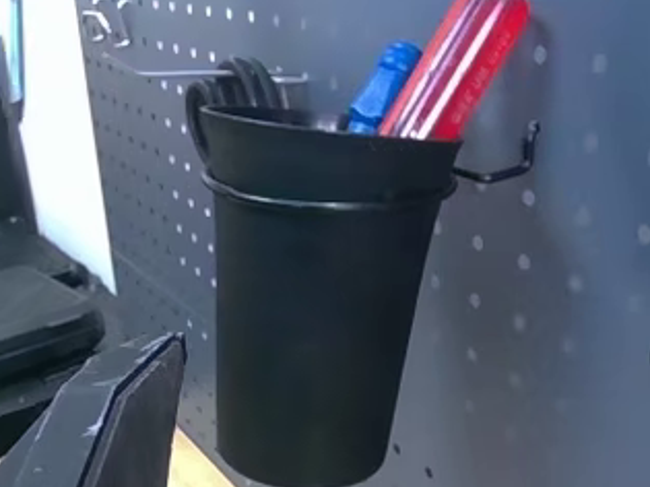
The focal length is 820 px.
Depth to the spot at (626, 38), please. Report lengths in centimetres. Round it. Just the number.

25

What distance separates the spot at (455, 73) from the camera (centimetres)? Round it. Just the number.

27

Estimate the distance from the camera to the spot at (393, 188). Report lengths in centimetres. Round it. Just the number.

24

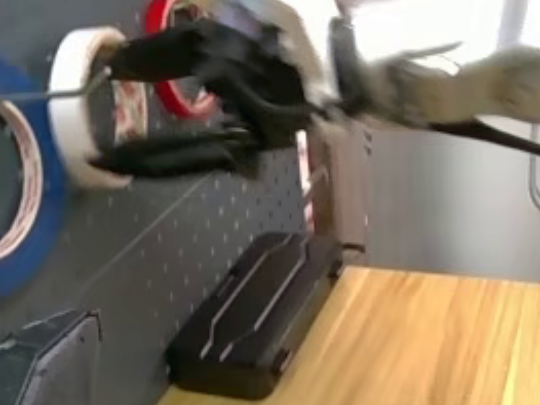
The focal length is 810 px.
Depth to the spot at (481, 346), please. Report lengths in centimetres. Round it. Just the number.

59

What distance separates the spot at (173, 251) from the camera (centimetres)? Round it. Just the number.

59

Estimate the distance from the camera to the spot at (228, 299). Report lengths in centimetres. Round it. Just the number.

63

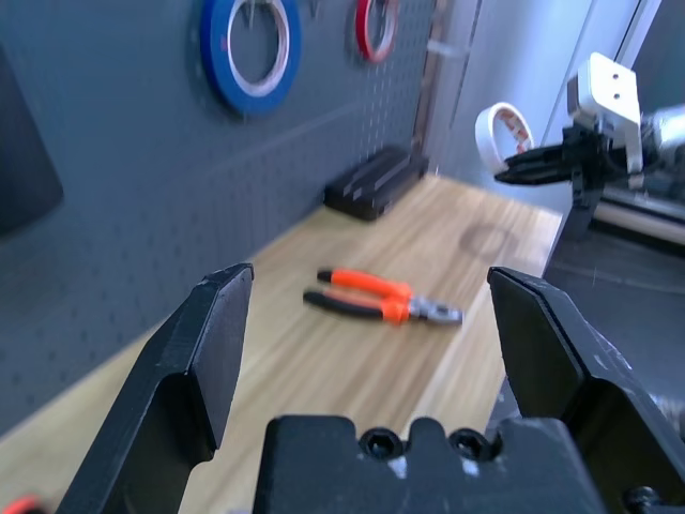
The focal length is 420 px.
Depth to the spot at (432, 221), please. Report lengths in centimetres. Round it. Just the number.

57

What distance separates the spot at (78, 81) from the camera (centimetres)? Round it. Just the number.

26

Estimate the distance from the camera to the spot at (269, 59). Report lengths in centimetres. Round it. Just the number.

39

